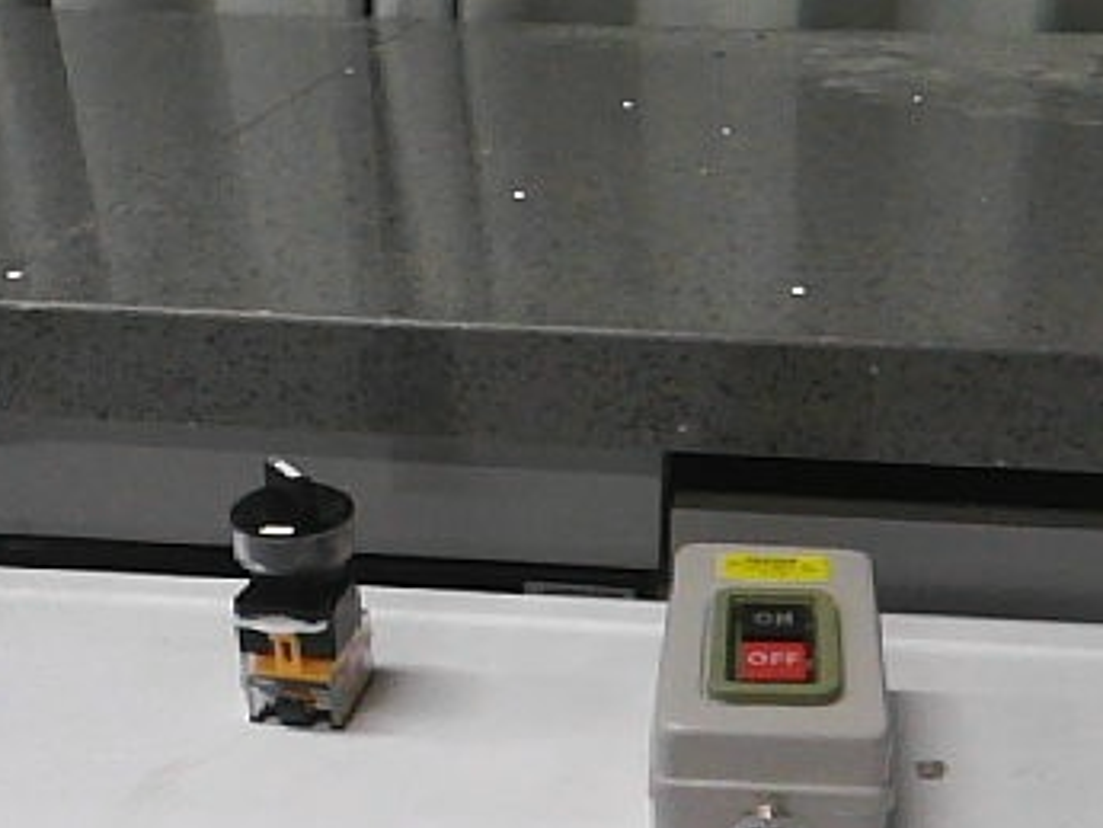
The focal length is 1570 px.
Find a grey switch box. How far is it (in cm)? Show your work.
Pixel: (768, 717)
Edges: (657, 712), (893, 725)
Size in the image = sqrt((893 - 657)**2 + (725 - 712)**2) = 236 px
Real size ~ 5.6 cm
Distance = focal length * real size / size in the image = 1570 * 5.6 / 236 = 37.3 cm
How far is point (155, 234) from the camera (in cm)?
57.3
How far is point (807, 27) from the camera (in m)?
1.044
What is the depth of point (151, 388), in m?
0.504
